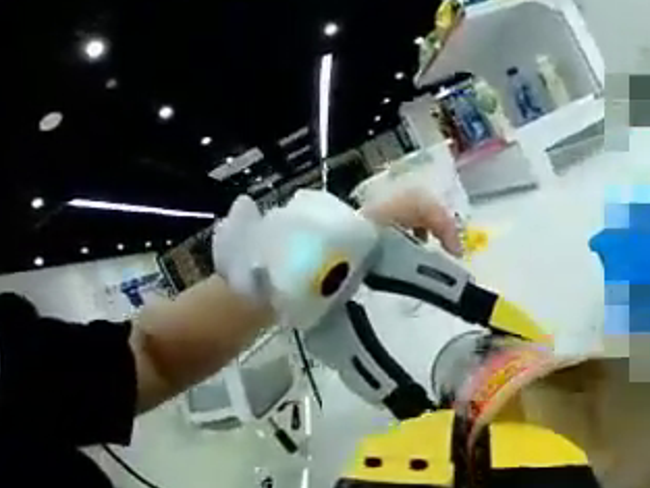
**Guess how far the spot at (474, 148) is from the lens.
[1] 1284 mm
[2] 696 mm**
1

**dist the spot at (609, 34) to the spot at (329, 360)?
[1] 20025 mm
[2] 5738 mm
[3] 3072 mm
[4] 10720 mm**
3

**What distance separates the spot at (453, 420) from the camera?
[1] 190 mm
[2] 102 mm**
2

